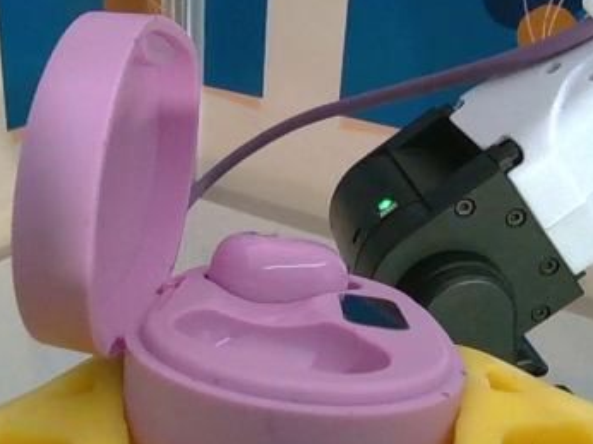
Operator: Numbering the items starting from the image's left edge, which gets number 1, the lid or the pink earbud at <256, 266>?
Robot: the lid
Operator: A robot computes the horizontal offset from the lid to the pink earbud at <256, 266> in image pixels, with x increasing rightward. Is that offset positive or negative?
Robot: positive
